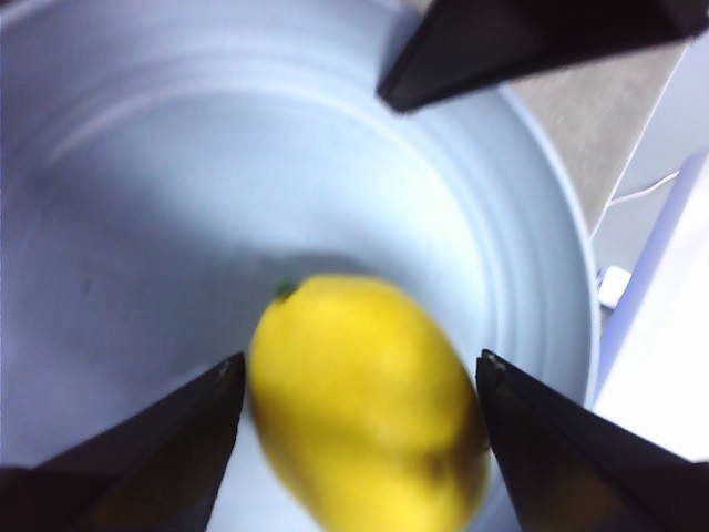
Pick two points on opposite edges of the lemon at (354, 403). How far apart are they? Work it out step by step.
True size ~ 5.6 cm
Endpoints: (250, 403), (475, 403)
Apparent size = 475 - 250 = 225 px
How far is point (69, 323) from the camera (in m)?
0.16
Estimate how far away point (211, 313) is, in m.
0.17
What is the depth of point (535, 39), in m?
0.11
